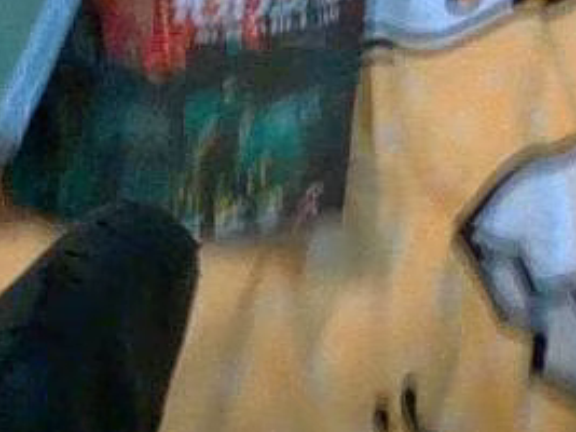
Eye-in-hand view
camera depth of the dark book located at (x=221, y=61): 33.0 cm
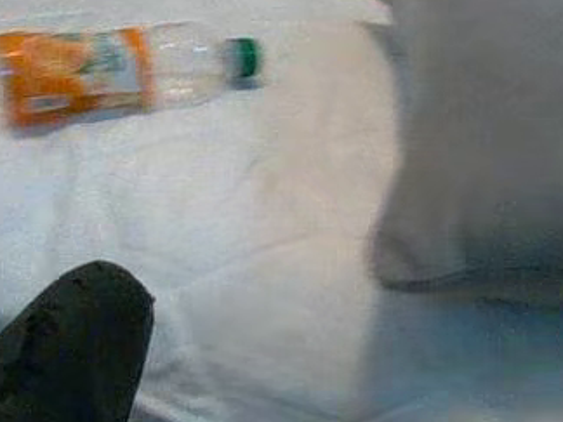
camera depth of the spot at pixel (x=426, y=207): 29.9 cm
